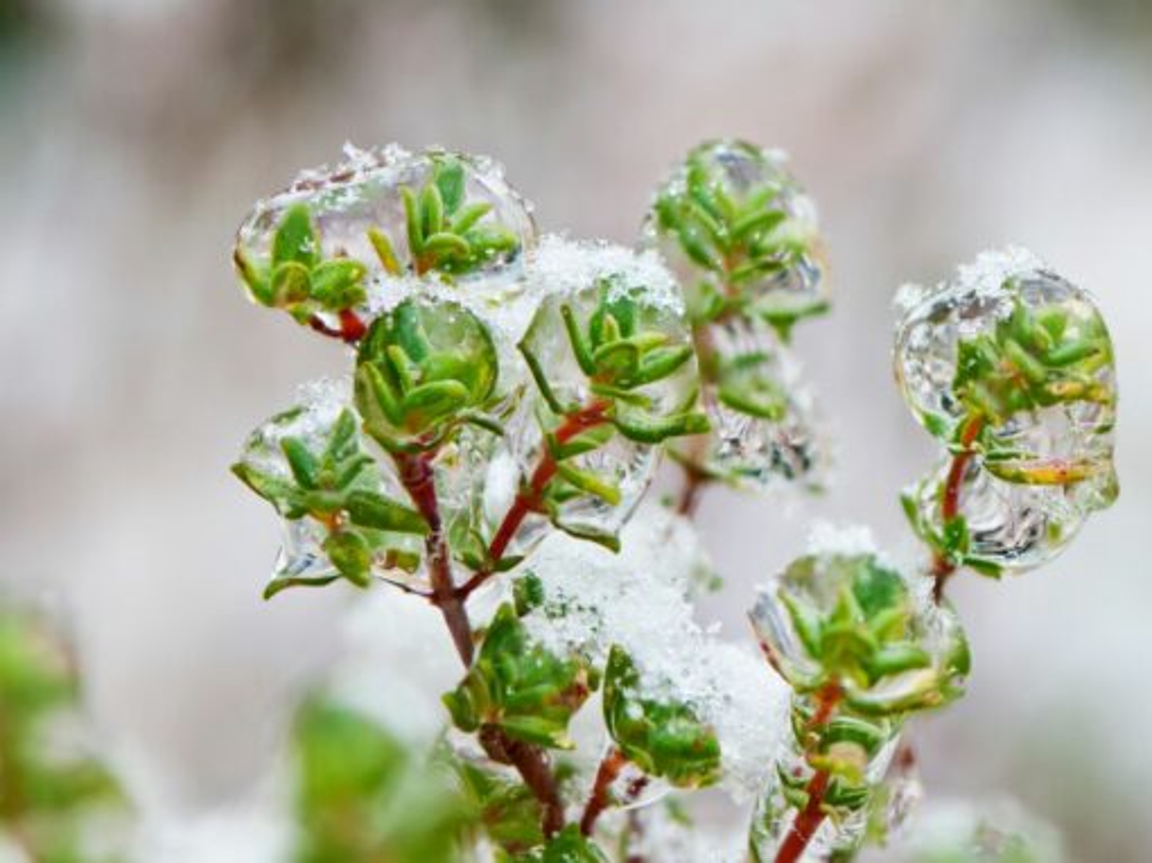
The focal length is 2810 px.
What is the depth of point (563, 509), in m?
0.178
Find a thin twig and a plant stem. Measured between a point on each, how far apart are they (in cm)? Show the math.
Thin twig: at (534, 493), depth: about 17.7 cm
Plant stem: at (461, 638), depth: about 18.1 cm
Difference across the image: about 1.0 cm
Depth difference = 18.1 - 17.7 = 0.4 cm
Distance = sqrt(difference across the image^2 + depth difference^2) = sqrt(1.0^2 + 0.4^2) = 1.1 cm
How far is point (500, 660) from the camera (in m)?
0.176
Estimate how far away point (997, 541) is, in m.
0.190
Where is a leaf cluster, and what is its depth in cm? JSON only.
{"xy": [866, 638], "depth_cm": 16.3}
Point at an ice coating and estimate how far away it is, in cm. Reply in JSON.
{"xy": [1010, 407], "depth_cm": 17.8}
